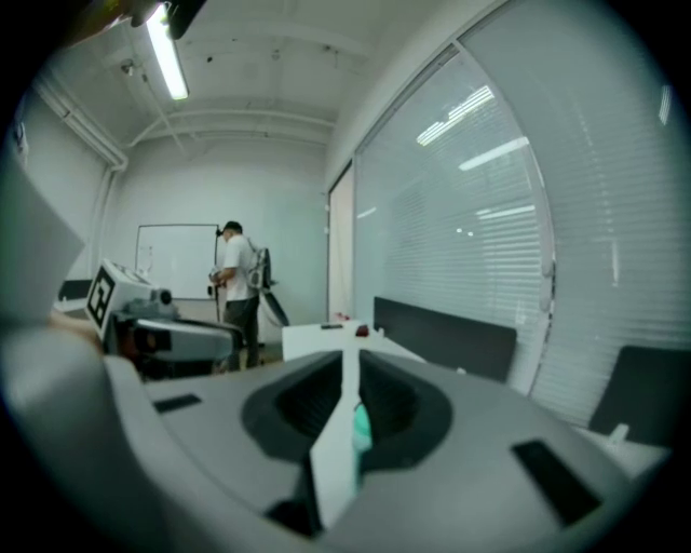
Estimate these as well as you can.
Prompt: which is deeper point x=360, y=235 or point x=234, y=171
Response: Point x=234, y=171.

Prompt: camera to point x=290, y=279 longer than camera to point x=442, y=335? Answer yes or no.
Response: Yes.

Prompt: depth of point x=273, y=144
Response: 2.24 metres.

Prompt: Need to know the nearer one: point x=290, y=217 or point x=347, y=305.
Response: Point x=290, y=217.

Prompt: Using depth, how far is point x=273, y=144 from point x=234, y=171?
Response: 0.83 metres.

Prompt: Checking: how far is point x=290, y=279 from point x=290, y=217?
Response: 0.88 metres.

